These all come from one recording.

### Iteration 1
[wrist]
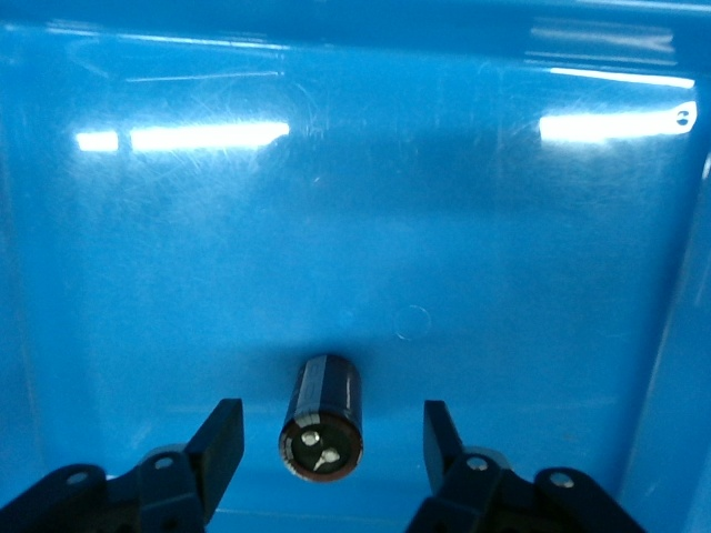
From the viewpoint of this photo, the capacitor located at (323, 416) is 15 centimeters away.
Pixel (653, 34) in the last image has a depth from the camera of 15 centimeters.

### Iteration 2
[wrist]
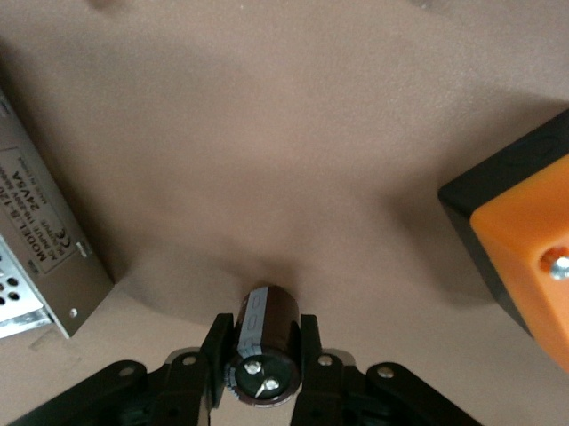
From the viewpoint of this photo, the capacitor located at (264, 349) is 13 centimeters away.
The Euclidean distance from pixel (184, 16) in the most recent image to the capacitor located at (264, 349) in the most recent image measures 13 centimeters.
